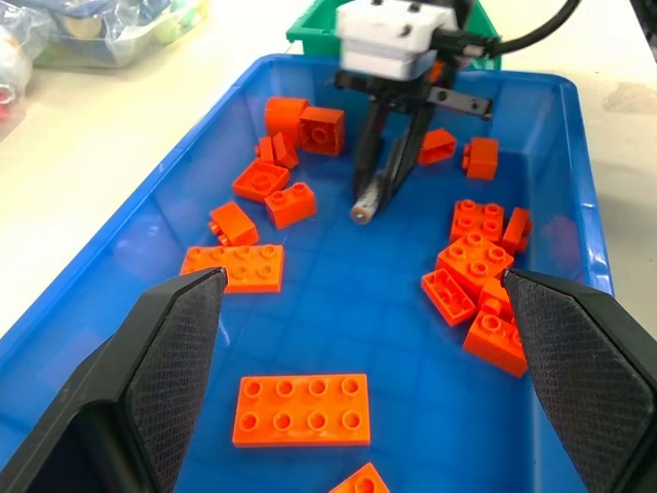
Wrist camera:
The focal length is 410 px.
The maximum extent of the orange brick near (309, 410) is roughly 2.4 inches.
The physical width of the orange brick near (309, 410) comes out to 1.2 inches.
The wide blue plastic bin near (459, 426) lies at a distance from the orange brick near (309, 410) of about 2.7 inches.
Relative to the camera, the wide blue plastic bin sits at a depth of 7.2 inches.
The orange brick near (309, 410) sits 7.2 inches from the camera.
